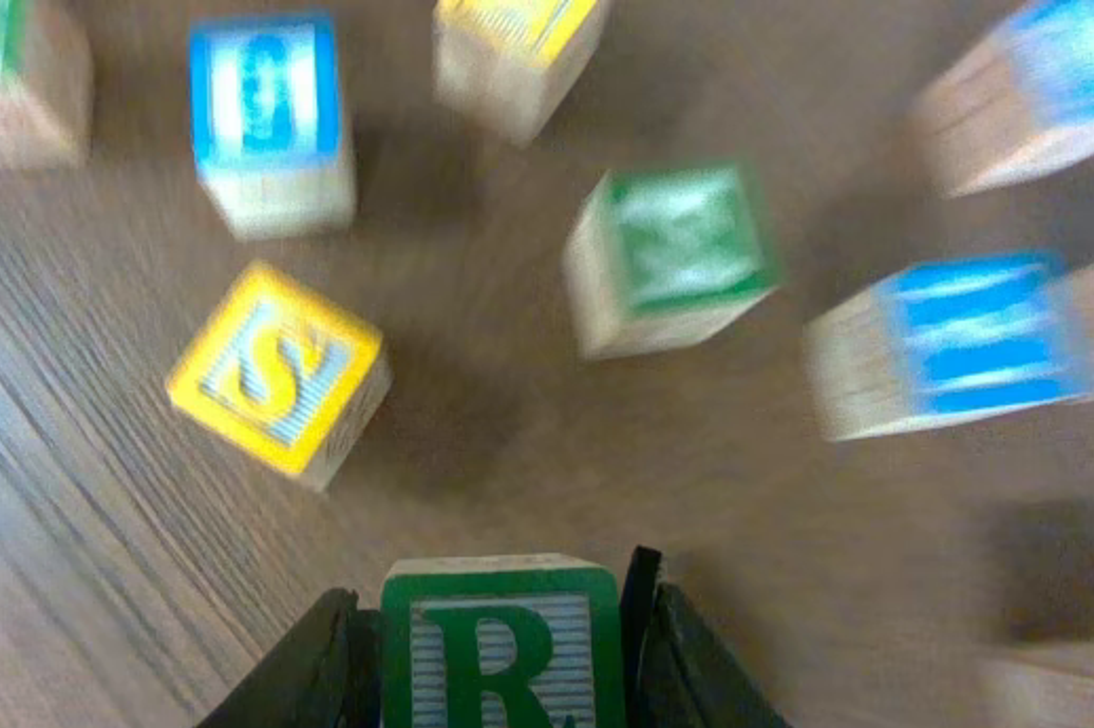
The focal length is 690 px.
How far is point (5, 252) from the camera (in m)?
0.168
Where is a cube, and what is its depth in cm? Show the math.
Position in the image: (503, 661)
Edge pixels: (383, 657), (621, 657)
Span in the image = 621 - 383 = 238 px
Real span: about 2.8 cm
Distance from the camera = focal length * real span / span in the image = 690 * 2.8 / 238 = 8.1 cm
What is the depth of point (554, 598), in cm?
8.1
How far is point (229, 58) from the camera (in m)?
0.147
